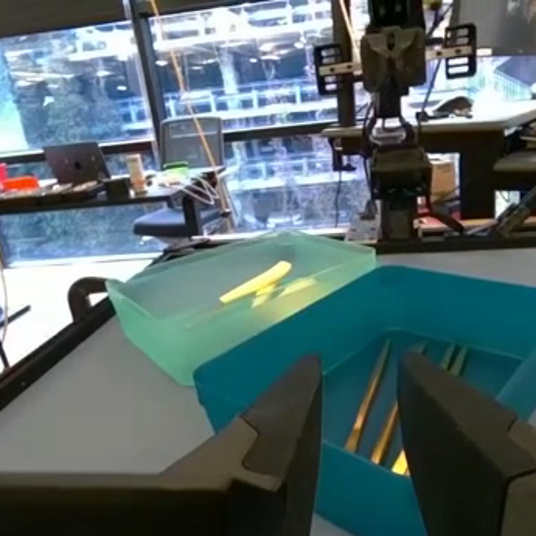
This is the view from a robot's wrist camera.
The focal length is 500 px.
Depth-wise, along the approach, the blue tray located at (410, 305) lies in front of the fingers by 0.361 meters.
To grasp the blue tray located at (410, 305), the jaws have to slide right.
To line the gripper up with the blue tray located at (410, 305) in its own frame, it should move 0.087 meters to the right and 0.132 meters down.
